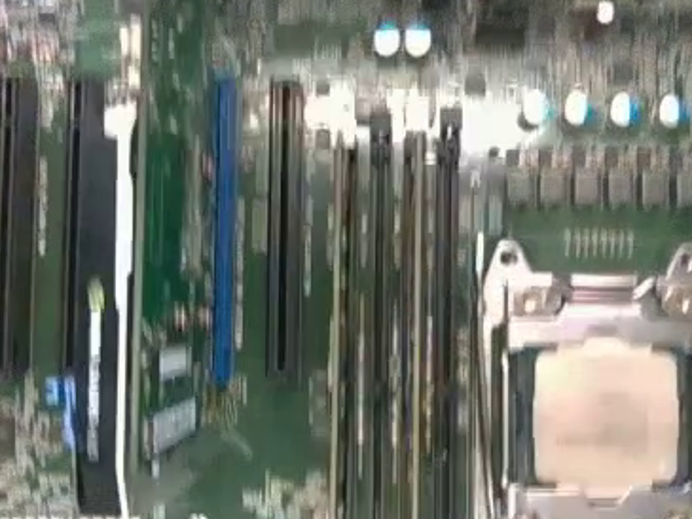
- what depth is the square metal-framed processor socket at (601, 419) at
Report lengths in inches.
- 8.4 inches
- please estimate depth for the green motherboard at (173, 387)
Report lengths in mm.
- 182 millimeters
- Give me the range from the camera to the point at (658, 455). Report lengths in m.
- 0.213 meters
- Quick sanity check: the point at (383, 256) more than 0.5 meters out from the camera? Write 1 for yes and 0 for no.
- 0
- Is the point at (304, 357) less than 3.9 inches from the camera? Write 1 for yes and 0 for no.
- 0
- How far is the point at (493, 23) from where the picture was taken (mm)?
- 230 millimeters
